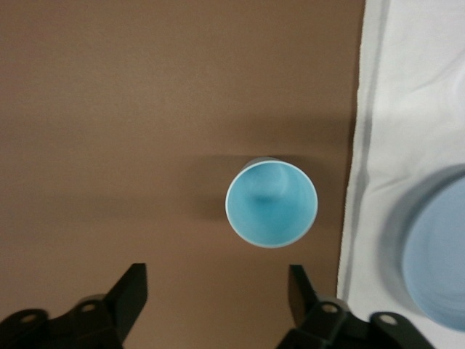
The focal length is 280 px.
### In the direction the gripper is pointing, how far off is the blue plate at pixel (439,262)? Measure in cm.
15.9 centimeters.

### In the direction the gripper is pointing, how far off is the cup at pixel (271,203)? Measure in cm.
15.5 centimeters.

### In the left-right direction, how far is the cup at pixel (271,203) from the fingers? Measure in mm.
Right: 51 millimeters.

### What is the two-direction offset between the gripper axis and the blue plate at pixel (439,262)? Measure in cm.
Right: 25.0 centimeters / down: 5.1 centimeters.

